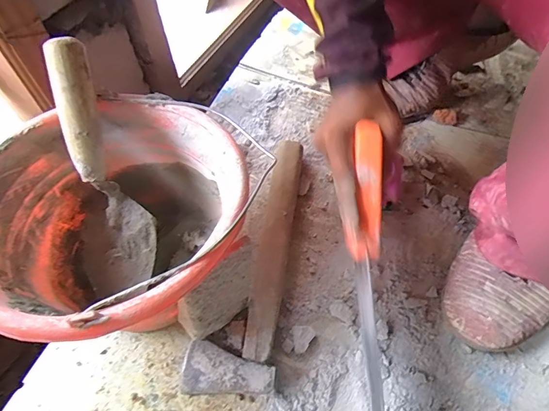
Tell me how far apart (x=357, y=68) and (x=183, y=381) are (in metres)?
0.349

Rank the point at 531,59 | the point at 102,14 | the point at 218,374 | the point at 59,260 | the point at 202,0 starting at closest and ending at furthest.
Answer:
the point at 218,374, the point at 59,260, the point at 102,14, the point at 531,59, the point at 202,0

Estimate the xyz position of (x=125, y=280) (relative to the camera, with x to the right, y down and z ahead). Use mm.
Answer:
(-160, 81, 415)

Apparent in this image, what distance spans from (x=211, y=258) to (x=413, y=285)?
0.260 m

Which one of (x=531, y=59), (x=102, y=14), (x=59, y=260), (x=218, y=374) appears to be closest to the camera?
(x=218, y=374)

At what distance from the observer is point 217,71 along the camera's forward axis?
771 mm

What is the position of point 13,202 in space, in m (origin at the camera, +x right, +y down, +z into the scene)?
(-0.254, -0.003, 0.376)

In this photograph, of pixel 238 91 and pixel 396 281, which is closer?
pixel 396 281

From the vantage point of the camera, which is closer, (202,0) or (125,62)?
(125,62)

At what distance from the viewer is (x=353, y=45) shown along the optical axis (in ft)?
1.165

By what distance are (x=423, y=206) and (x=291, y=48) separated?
1.205ft

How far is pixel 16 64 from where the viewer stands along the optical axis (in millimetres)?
415

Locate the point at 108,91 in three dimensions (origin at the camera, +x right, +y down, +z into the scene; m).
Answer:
(-0.163, -0.112, 0.381)

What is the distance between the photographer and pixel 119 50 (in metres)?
0.542

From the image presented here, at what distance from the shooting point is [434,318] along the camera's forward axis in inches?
16.63

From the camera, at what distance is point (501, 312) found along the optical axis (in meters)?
0.386

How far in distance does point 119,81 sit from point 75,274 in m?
0.296

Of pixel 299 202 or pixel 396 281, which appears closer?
pixel 396 281

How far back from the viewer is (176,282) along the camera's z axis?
282mm

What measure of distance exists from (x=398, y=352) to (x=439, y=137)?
321 mm

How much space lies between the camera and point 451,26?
50.5 centimetres

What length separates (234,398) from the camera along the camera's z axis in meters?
0.386

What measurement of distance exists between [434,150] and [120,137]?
418 mm
